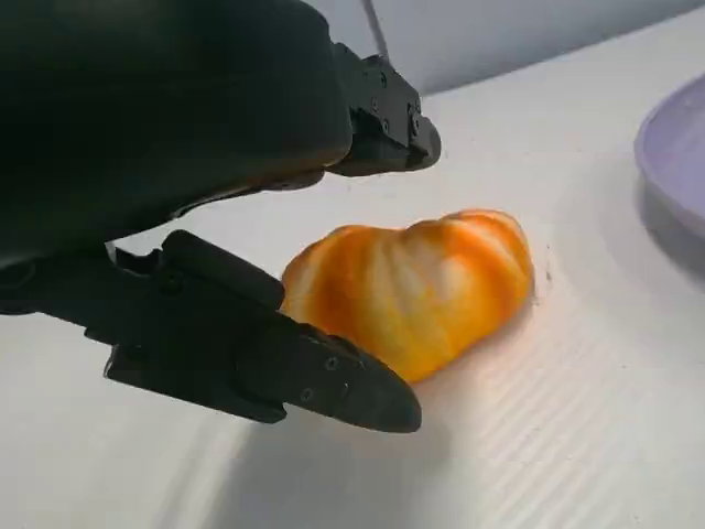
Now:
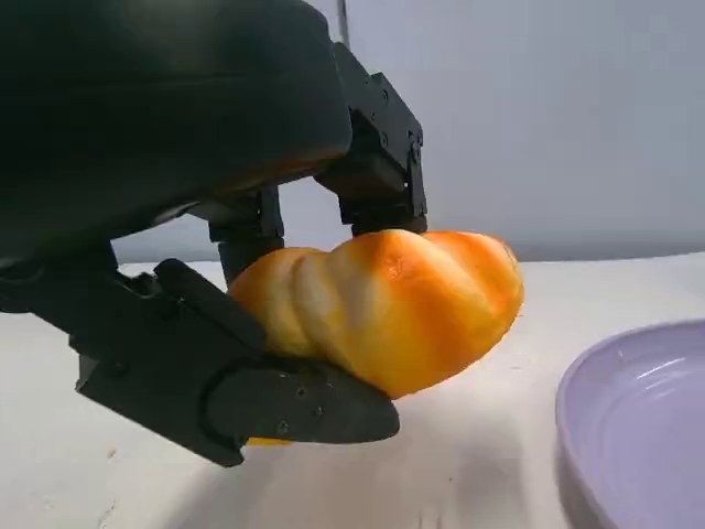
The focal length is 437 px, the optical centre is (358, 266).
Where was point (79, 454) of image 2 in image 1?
hidden
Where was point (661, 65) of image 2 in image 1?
out of view
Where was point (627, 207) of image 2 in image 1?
out of view
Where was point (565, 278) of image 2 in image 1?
[626, 52]
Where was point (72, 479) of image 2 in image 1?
hidden
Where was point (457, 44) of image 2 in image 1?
out of view
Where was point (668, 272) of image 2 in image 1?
out of view
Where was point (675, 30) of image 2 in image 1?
out of view
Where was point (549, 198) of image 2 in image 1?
out of view
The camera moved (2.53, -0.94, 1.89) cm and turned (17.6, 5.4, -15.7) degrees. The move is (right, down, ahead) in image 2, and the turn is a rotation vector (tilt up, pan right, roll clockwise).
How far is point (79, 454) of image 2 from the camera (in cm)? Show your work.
Match in image 1: hidden, so can't triangulate
Depth by eye ≈ 19.9 cm
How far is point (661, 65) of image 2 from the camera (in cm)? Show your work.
Match in image 1: out of view, so can't triangulate
Depth by eye ≈ 34.6 cm
